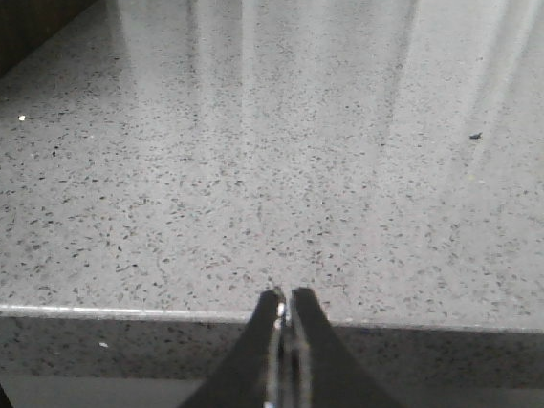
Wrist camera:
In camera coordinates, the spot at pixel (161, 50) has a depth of 35.2 cm.
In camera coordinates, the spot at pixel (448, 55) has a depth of 38.1 cm.
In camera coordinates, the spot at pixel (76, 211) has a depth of 20.4 cm.
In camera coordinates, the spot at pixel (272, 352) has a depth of 8.4 cm.
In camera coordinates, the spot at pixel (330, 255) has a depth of 19.2 cm.
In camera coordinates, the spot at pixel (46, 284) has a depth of 17.3 cm.
